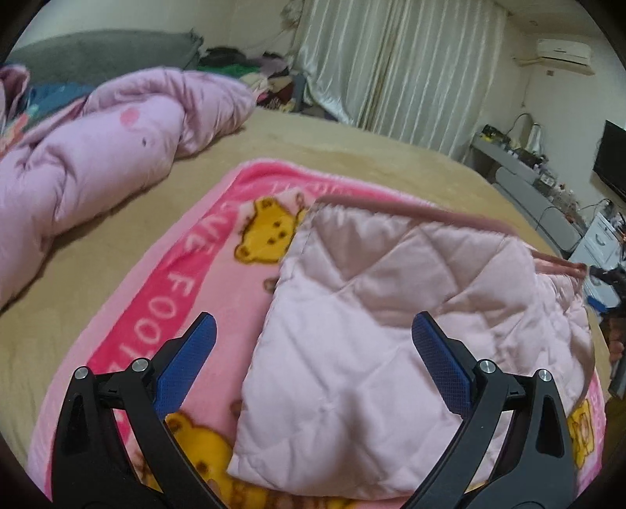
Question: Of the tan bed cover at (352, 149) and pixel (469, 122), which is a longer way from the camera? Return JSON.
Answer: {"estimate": "pixel (469, 122)"}

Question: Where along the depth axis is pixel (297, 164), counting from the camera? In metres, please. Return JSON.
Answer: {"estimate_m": 0.715}

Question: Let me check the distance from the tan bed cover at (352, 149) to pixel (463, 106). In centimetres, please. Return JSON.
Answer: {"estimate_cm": 217.8}

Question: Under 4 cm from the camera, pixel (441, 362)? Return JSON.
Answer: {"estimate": false}

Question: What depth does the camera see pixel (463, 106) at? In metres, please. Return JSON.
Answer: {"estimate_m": 1.960}

